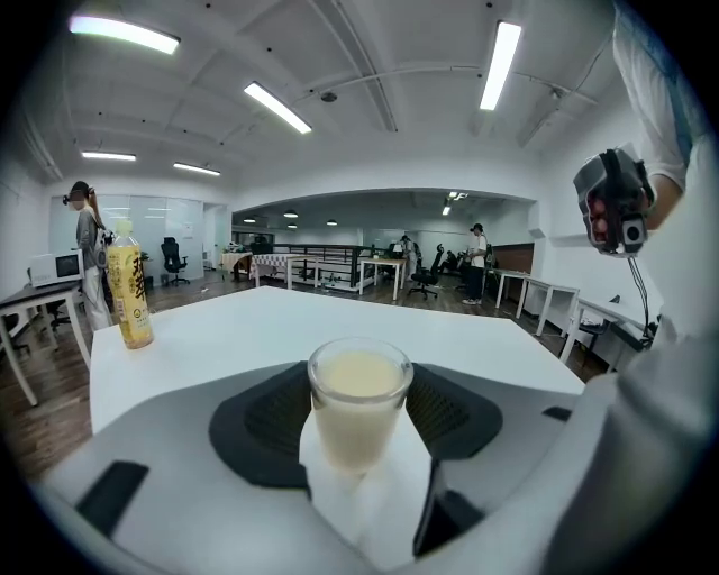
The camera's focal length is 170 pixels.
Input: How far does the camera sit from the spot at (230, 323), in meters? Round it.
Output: 0.35 meters
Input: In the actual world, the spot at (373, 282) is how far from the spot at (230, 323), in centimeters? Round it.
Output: 429 centimeters
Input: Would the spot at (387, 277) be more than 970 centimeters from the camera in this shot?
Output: no
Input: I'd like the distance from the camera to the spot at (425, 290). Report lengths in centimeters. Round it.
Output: 370 centimeters
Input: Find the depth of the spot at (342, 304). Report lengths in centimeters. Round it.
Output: 52 centimeters
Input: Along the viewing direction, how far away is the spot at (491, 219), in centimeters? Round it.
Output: 422 centimeters
